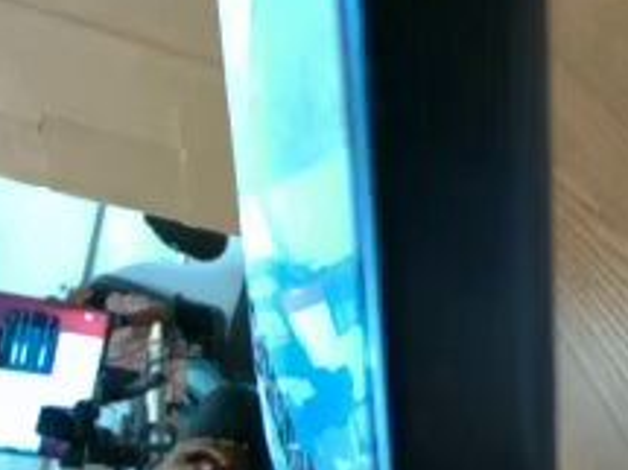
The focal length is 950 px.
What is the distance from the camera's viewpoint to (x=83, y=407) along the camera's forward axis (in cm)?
243.7

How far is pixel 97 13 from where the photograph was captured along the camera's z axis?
2.501 ft

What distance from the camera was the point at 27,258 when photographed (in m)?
3.552

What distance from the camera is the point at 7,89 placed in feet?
2.537

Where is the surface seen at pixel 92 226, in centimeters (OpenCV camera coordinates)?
(-77.4, -2.4, 355.0)

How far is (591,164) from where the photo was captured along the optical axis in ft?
1.970

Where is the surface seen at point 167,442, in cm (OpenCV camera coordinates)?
(-32.9, 48.4, 224.2)

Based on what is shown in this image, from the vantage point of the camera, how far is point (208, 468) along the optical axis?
1923mm

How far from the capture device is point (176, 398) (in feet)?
7.966

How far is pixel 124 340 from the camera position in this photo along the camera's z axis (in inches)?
103.86

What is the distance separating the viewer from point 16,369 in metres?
2.518

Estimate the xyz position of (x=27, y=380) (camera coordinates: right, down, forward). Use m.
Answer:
(-0.715, 0.377, 2.520)

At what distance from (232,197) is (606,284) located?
0.364m

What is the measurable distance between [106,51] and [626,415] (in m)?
0.489
